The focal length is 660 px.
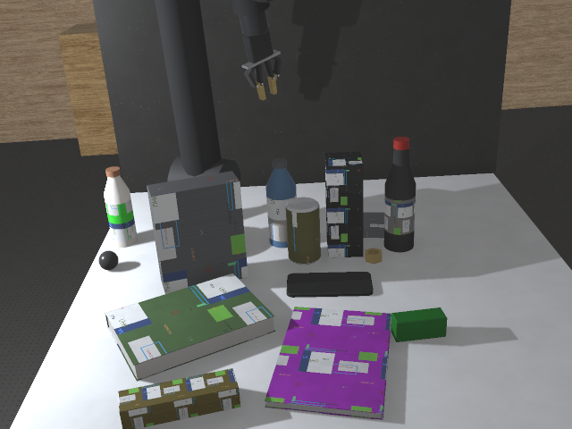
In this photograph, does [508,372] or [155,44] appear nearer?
[508,372]

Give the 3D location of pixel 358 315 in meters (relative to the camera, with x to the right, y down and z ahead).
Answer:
(0.124, 0.172, 1.132)

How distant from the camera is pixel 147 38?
5.083 feet

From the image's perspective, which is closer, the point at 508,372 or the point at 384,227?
the point at 508,372

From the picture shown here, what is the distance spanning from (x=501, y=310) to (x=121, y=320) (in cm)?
65.0

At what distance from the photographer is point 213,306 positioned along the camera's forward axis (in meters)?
1.14

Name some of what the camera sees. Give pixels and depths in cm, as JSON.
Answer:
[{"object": "box", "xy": [344, 204], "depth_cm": 128.8}, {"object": "phone", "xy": [329, 284], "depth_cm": 123.3}, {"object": "bottle", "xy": [119, 209], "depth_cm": 138.6}]

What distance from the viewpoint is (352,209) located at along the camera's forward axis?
129.2cm

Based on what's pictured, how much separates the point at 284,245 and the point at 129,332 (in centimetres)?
41.8

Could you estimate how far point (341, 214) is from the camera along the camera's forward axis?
4.255 feet

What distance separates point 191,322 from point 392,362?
0.34 metres

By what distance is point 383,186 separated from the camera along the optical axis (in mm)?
1654

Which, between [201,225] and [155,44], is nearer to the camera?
[201,225]

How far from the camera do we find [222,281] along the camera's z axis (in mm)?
1217

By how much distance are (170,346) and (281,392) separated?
20.2 cm

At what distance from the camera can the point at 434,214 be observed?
149.5cm

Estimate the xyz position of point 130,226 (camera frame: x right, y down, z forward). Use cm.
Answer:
(-33.8, 2.6, 141.3)

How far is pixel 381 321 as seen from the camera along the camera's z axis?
1.11m
